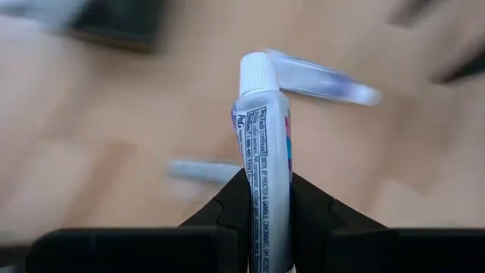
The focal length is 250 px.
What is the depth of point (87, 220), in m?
0.20
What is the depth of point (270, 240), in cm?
7.9
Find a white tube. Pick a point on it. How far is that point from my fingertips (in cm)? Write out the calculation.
Where the fingertips would meet: at (267, 181), depth ≈ 11.0 cm
White tube: at (261, 105), depth ≈ 9.0 cm
Ahead = object depth - fingertip depth = 9.0 - 11.0 = -2.0 cm
Right of the fingertips ≈ -0.4 cm
Down from the fingertips ≈ -3.1 cm
Distance = sqrt(ahead^2 + right^2 + down^2) = sqrt((-2.0)^2 + (-0.4)^2 + (-3.1)^2) = 3.7 cm
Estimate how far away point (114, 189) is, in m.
0.20
